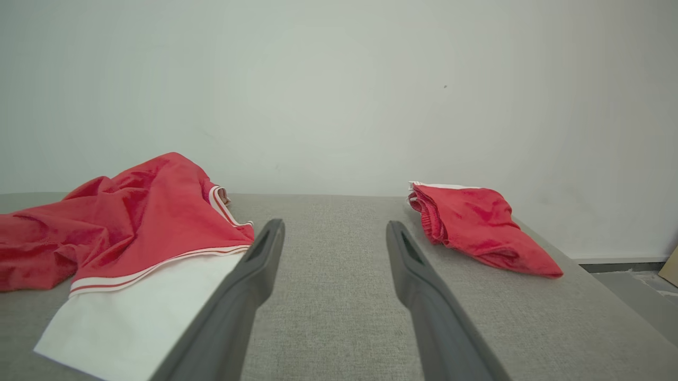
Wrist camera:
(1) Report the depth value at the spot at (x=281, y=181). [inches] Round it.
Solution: 26 inches.
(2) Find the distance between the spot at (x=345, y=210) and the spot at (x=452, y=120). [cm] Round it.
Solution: 37 centimetres.
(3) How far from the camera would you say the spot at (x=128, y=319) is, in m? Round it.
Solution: 0.21 metres.
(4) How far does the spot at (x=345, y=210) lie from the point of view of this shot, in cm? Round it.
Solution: 41 centimetres.
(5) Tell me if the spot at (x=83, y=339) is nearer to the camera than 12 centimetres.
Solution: No.
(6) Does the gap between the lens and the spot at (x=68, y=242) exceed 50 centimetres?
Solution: No.
